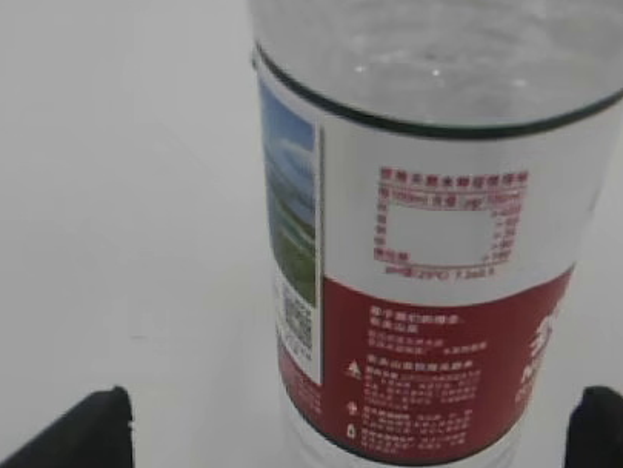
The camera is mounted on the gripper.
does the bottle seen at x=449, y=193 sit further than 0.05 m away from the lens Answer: yep
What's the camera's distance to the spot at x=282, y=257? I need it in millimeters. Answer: 143 mm
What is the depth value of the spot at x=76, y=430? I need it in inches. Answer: 3.9 in
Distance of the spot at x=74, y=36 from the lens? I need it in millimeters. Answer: 363 mm
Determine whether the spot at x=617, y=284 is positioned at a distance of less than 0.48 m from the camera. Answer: yep
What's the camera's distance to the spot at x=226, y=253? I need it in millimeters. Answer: 259 mm
